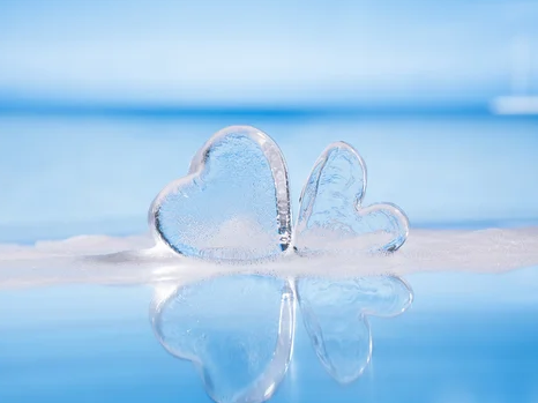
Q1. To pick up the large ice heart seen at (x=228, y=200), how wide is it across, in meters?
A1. 0.048 m

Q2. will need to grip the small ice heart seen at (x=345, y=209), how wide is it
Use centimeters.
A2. 3.6 cm

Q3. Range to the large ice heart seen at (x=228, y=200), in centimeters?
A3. 41.7 cm

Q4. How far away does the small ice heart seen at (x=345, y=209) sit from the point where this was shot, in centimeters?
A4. 42.7 cm

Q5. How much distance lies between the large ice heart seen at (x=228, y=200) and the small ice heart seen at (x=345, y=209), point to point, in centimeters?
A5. 4.1 cm

